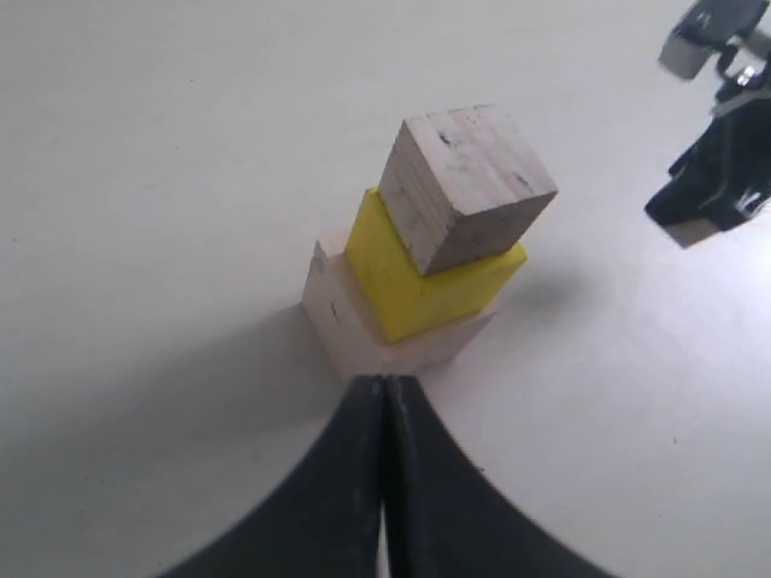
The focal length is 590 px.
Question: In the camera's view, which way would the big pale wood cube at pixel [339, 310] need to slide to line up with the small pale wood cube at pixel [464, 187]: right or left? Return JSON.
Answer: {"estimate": "right"}

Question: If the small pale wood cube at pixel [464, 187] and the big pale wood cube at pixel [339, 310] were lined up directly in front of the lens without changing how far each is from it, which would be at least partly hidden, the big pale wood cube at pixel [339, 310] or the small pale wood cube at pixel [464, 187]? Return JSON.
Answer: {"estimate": "the big pale wood cube"}

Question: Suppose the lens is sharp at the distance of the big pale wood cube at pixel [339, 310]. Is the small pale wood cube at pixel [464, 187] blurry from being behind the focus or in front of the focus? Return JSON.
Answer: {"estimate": "in front of the focus"}

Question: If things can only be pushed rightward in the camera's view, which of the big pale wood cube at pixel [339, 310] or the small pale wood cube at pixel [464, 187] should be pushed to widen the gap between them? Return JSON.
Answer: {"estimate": "the small pale wood cube"}

